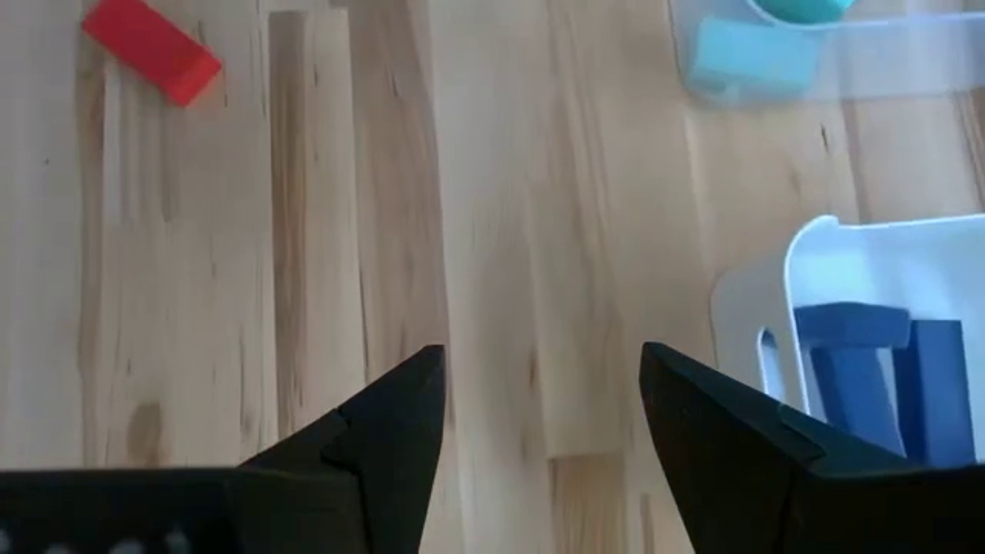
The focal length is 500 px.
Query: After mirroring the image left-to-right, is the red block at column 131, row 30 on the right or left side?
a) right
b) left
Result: a) right
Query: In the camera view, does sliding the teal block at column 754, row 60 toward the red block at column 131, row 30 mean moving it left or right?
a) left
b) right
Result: a) left
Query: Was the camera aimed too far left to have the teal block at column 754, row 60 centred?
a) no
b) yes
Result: b) yes
